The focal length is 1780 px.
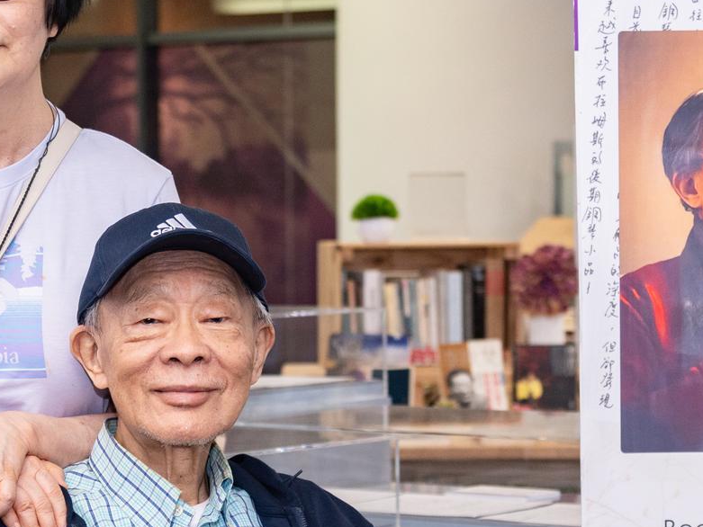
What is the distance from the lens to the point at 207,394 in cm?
201

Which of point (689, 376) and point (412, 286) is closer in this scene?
point (689, 376)

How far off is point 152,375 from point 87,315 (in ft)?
0.39

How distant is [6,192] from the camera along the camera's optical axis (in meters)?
2.08

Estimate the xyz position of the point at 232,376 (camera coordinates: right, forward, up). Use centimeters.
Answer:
(-14, 203, -13)

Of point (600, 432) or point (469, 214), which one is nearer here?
point (600, 432)

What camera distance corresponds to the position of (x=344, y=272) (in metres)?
7.36

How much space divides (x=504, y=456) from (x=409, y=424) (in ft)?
2.85

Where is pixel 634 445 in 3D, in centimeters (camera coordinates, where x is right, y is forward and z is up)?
(37, 234, -24)

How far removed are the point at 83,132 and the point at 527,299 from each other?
15.3 ft

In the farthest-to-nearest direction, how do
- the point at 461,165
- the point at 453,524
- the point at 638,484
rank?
the point at 461,165 → the point at 453,524 → the point at 638,484

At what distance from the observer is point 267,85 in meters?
13.4

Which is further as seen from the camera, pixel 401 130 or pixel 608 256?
pixel 401 130

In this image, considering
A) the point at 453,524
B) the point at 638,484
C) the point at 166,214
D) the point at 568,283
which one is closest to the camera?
the point at 166,214

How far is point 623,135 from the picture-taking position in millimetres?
2336

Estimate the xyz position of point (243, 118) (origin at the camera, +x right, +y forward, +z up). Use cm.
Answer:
(-81, 1353, 109)

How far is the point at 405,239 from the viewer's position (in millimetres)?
7892

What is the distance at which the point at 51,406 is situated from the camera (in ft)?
6.85

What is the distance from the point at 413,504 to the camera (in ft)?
9.99

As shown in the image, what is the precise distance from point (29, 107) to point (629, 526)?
3.12 ft

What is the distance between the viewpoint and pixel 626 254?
2.34 meters

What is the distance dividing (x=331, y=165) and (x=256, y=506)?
36.8 feet

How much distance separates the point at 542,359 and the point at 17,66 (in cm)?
424
